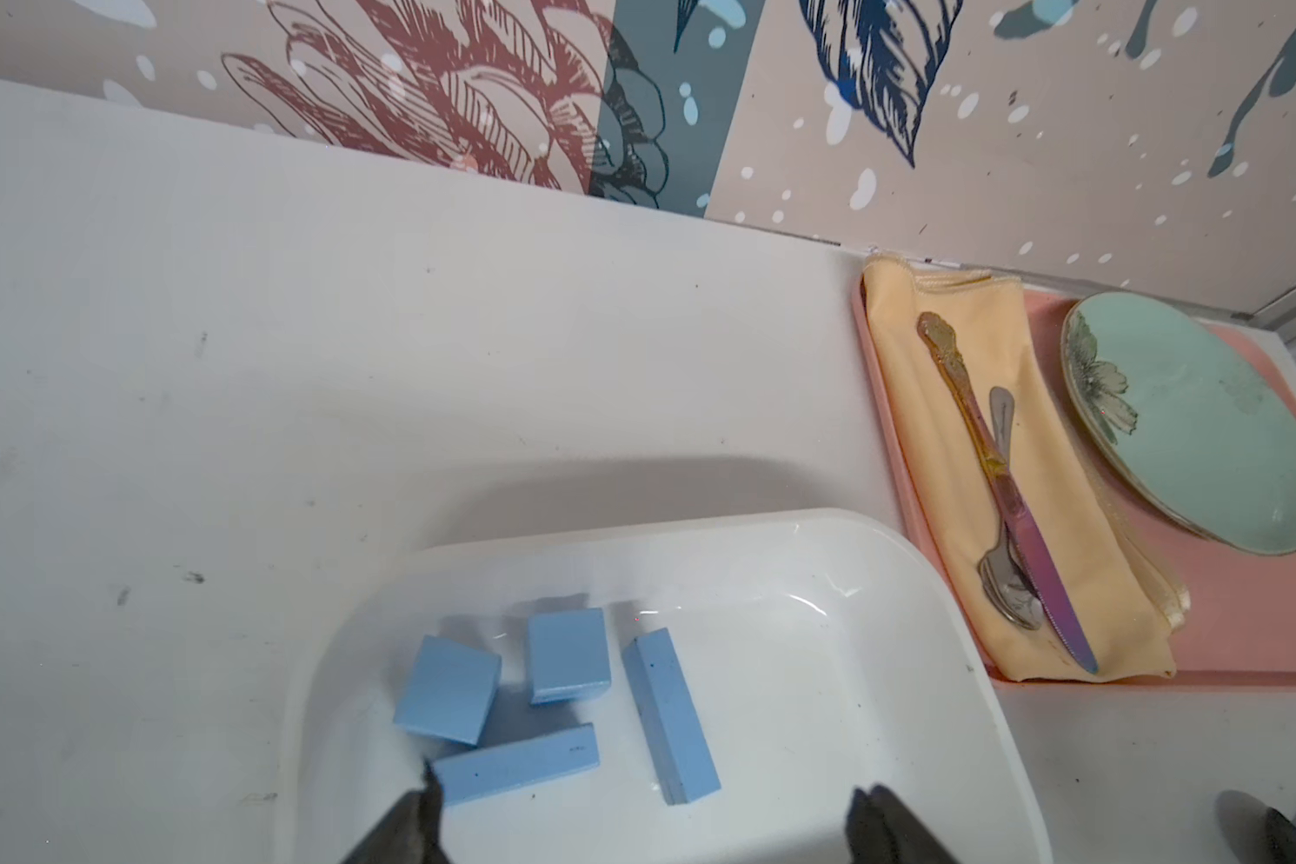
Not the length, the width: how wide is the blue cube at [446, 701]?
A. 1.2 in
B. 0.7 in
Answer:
A
